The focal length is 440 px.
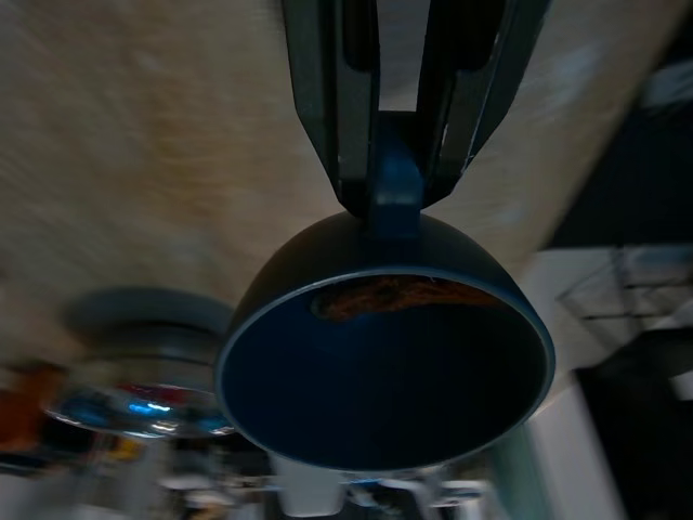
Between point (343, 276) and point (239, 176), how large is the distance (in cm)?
22.0

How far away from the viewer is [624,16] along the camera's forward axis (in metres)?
0.206

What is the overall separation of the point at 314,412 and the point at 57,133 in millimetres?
225

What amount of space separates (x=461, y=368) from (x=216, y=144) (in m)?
0.194

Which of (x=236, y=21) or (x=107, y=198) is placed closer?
(x=236, y=21)

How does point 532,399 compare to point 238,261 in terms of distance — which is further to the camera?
point 238,261

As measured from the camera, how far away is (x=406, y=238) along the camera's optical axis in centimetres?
8.6

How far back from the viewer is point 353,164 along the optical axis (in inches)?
2.84

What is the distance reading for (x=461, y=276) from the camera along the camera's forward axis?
8.1 cm

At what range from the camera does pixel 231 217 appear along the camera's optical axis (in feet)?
1.028

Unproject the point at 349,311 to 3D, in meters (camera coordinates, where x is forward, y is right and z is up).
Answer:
(0.121, 0.001, -0.016)

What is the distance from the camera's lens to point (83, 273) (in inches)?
14.49

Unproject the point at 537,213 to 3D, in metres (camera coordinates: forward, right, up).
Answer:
(0.326, 0.142, 0.030)

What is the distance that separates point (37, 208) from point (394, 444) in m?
0.296

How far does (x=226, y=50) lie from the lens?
213 mm

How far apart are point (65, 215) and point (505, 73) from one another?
13.00 inches

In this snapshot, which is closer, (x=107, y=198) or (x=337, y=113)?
(x=337, y=113)

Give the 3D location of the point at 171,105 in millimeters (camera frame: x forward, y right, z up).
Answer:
(237, -95, 81)

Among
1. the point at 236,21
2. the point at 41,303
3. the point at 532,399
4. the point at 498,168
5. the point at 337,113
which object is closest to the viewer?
the point at 337,113

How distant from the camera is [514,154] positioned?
27.1cm

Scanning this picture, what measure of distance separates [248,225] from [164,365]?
187 mm

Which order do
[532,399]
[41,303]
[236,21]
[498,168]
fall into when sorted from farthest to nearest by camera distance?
[41,303], [498,168], [236,21], [532,399]

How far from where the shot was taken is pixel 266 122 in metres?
0.248
